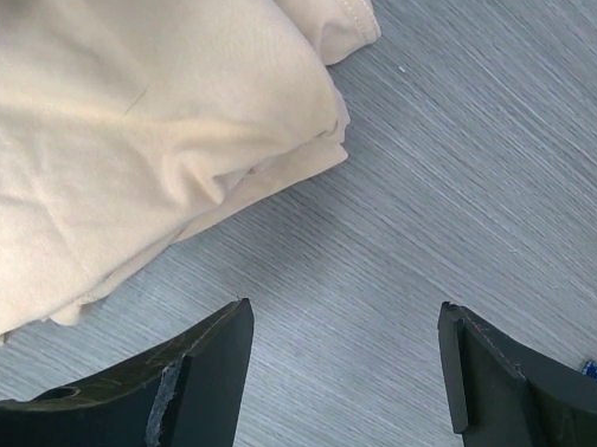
distance from fingertips to the tan cloth located at x=147, y=108: 12.4 centimeters.
